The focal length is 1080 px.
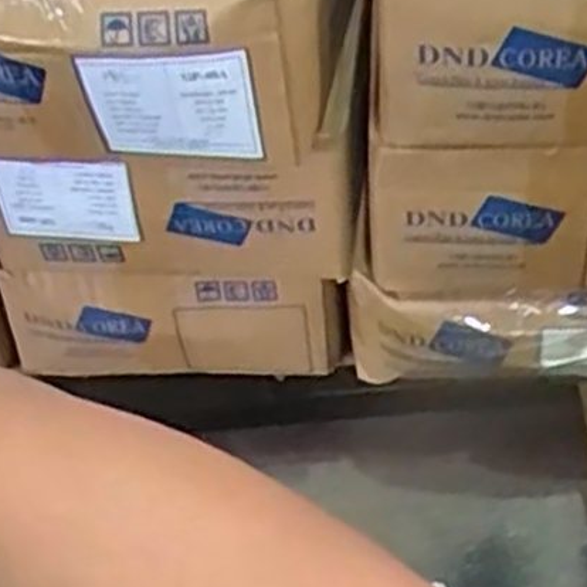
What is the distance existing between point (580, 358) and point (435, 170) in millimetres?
207

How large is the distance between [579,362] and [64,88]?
431 mm

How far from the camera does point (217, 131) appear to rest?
2.197ft

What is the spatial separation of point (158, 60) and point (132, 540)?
1.295ft

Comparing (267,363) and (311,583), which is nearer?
(311,583)

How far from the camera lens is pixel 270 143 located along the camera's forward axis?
2.290ft

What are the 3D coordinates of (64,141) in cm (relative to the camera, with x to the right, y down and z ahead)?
(-14.8, -9.9, 70.1)

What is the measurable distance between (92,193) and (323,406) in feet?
1.28

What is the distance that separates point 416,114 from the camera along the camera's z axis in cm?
68.8

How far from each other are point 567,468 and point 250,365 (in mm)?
324

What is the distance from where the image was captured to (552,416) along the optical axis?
101.8cm

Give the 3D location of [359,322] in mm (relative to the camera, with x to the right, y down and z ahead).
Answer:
(52, 23, 841)

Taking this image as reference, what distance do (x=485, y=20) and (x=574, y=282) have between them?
9.10 inches

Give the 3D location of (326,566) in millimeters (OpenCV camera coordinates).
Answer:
(9, 72, 284)

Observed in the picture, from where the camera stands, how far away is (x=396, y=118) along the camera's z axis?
0.70m

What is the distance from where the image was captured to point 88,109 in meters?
0.67

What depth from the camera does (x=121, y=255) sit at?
2.704ft

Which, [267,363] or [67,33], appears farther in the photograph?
[267,363]

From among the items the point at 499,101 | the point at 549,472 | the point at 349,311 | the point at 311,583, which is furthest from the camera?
the point at 549,472

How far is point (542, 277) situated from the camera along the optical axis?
77.3 cm

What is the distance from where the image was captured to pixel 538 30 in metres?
0.62

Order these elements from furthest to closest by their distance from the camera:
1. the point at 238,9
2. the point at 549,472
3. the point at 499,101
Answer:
the point at 549,472, the point at 499,101, the point at 238,9

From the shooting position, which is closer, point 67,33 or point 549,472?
point 67,33
